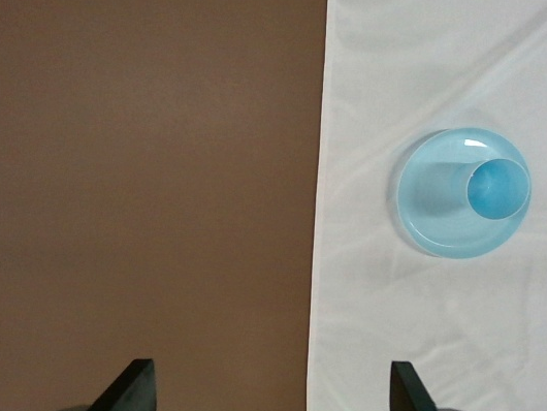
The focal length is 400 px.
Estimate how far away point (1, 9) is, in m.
0.545
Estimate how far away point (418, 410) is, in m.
0.115
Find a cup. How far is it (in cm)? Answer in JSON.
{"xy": [500, 187], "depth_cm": 51.4}
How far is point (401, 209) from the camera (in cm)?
57.3
